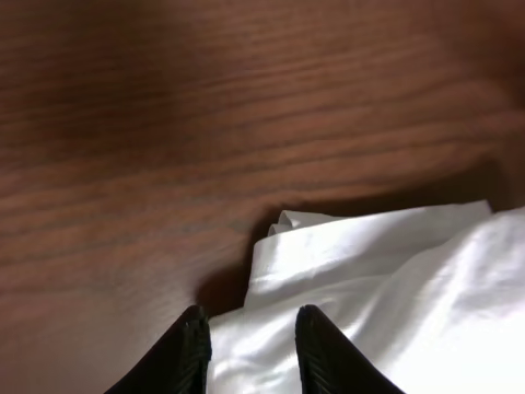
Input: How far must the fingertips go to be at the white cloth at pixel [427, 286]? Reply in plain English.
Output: I'd put it at 119 mm.
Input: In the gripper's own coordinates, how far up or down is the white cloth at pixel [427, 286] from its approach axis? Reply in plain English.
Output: Move the gripper 45 mm down.
